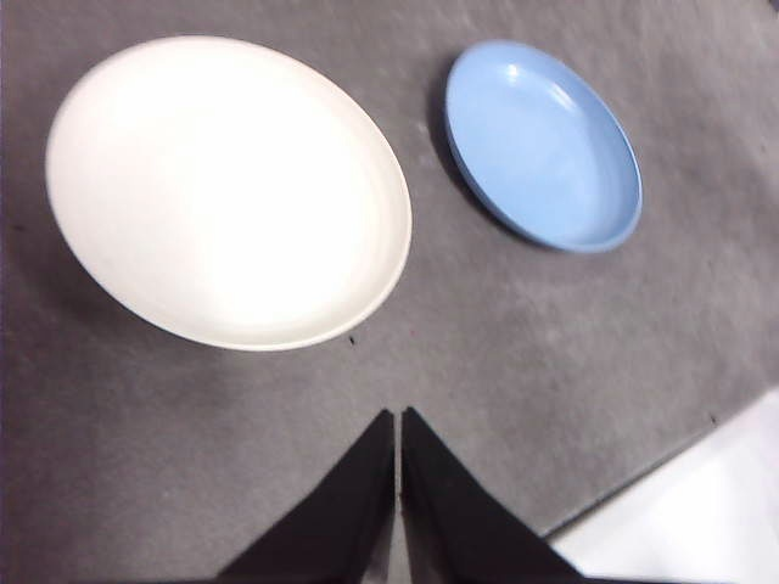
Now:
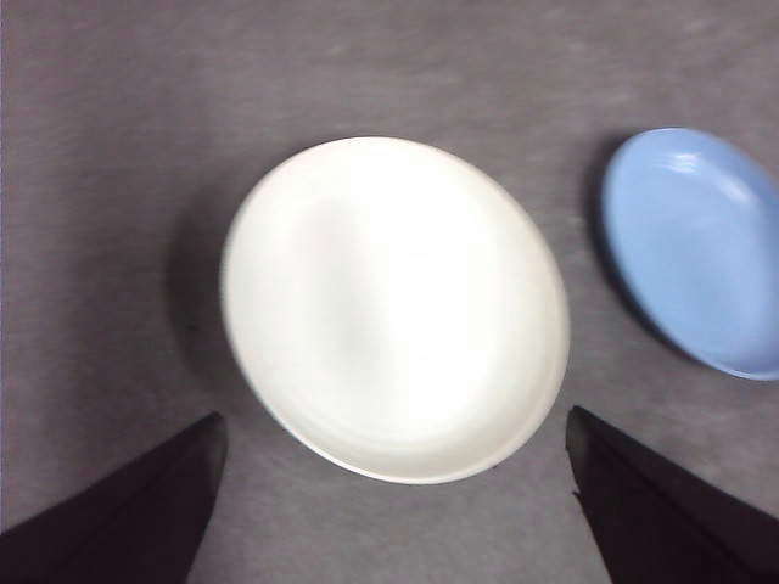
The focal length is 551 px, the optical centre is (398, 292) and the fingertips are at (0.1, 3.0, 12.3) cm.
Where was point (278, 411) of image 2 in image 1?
[110, 287]
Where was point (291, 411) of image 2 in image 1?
[125, 289]
